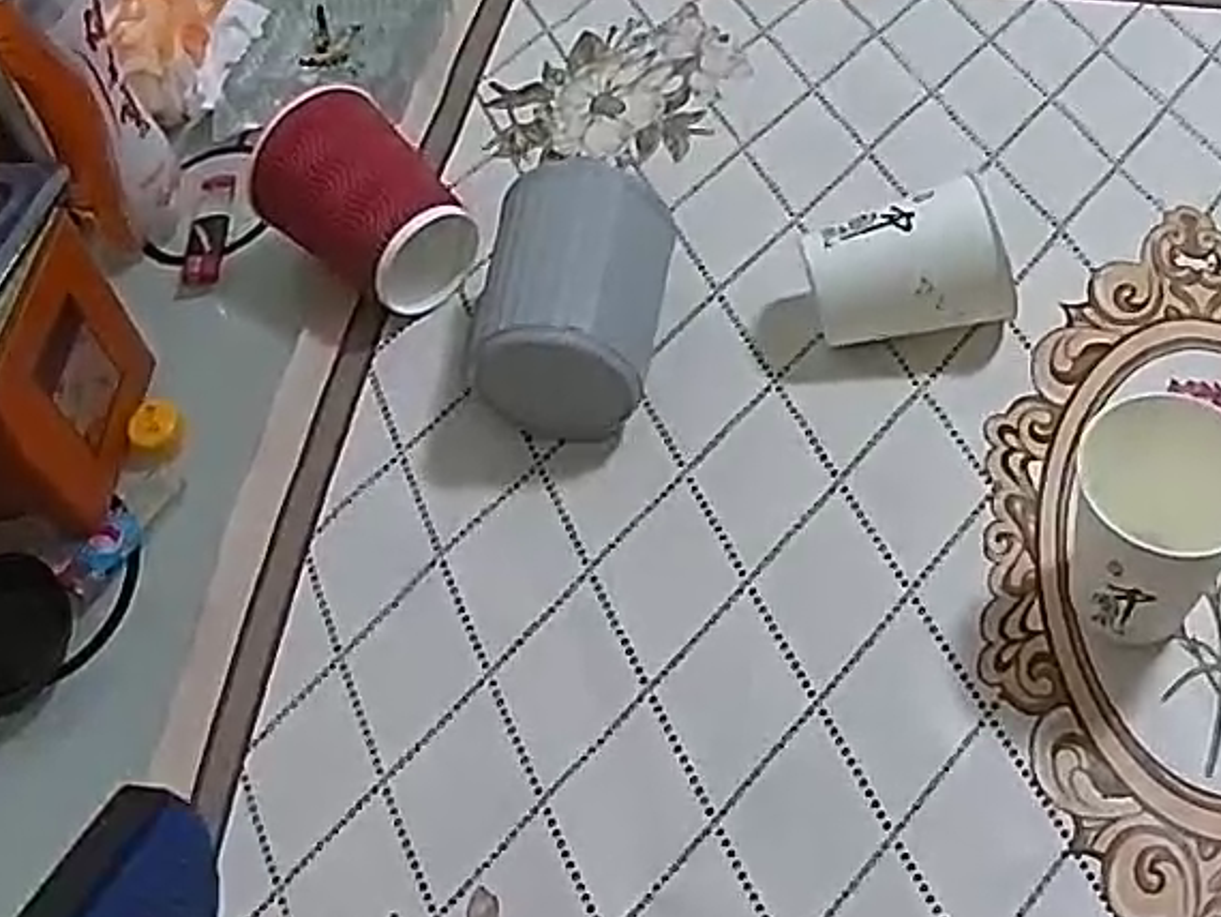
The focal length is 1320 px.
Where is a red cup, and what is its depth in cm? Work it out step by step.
Pixel: (356, 228)
Endpoints: (311, 254), (421, 152)
Size in pixels = √((421 − 311)² + (254 − 152)²) = 150 px
Real size ≈ 7.5 cm
Depth = focal length × real size / size in pixels = 1320 × 7.5 / 150 = 66.0 cm
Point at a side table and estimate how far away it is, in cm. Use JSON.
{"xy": [35, 716], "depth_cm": 53.3}
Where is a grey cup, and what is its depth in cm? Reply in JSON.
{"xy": [570, 328], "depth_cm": 54.9}
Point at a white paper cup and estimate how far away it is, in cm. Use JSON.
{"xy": [1153, 538], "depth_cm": 45.2}
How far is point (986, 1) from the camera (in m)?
0.784
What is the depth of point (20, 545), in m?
0.577
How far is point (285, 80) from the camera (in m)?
0.774
